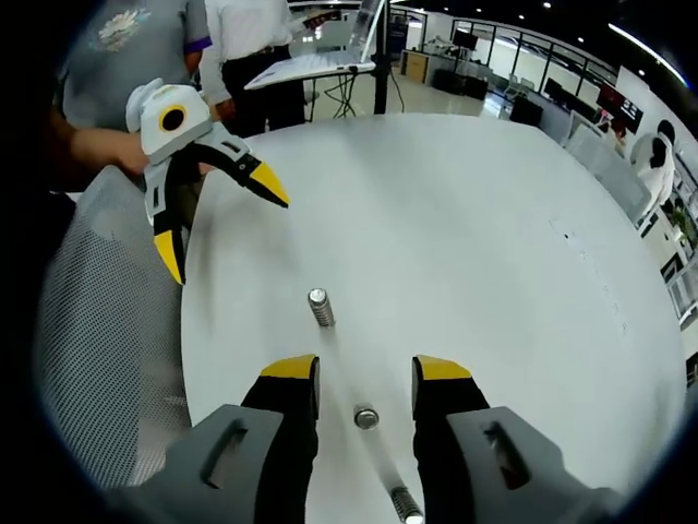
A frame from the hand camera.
In this photo, of pixel (x=497, y=236) and pixel (x=358, y=91), the one closer to the camera is pixel (x=497, y=236).
From where the picture was taken, pixel (x=314, y=323) is about 216mm away.
Between pixel (x=338, y=64) and pixel (x=265, y=238), the one that comes first in depth is pixel (x=265, y=238).
Pixel (x=233, y=230) lies at a distance from pixel (x=265, y=238) of about 56mm.
The depth of pixel (x=231, y=259) is 259mm.
The distance from the camera to pixel (x=233, y=230) is 287mm.
The distance separating pixel (x=338, y=64) and pixel (x=497, y=236) is roughly 439mm.
